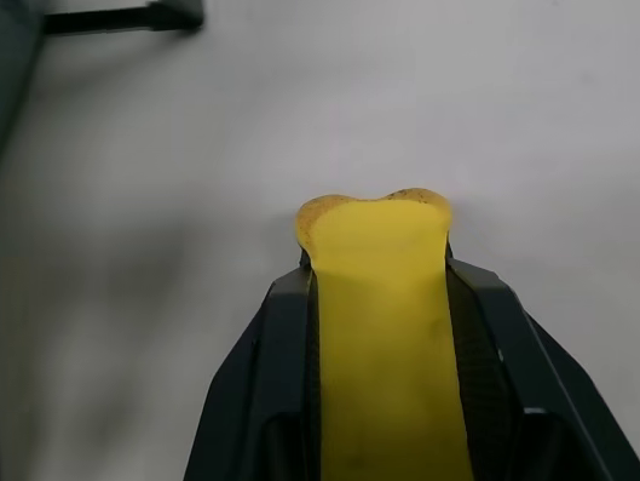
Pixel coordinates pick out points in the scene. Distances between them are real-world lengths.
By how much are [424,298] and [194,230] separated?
0.058 m

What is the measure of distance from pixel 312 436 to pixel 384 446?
19mm

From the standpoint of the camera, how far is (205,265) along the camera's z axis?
0.368 feet

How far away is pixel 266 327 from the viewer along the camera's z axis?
0.073 m

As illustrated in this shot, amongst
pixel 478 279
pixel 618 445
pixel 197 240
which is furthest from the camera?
pixel 197 240

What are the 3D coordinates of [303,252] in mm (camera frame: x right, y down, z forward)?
(-4, 3, 102)

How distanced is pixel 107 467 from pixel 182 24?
12.2 centimetres

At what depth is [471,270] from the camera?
3.51 inches

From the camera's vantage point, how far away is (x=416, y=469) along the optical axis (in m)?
0.078

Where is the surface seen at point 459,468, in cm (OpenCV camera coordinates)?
(2.3, 3.7, 7.7)

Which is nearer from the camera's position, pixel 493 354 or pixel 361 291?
pixel 493 354

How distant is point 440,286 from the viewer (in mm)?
93

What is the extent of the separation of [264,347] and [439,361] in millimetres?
35

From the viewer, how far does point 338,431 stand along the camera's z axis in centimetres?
8.0

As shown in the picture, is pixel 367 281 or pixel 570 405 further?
pixel 367 281

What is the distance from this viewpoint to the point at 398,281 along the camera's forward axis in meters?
0.094

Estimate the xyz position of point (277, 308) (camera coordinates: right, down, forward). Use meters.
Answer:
(-0.007, 0.011, 0.077)

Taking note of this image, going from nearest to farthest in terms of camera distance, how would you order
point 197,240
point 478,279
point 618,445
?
point 618,445
point 478,279
point 197,240

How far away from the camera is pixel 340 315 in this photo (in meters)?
0.090

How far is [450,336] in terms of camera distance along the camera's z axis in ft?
0.288

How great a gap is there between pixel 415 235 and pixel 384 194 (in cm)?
2.1

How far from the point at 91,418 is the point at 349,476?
54mm
